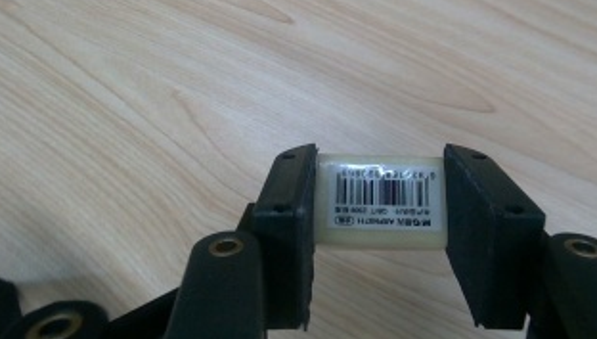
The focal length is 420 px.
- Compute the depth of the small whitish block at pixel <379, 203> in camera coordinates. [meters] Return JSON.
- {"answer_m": 0.101}
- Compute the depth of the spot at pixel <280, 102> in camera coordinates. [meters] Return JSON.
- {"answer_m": 0.178}
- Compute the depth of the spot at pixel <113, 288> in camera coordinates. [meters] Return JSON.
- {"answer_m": 0.157}
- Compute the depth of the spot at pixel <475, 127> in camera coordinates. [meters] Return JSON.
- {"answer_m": 0.163}
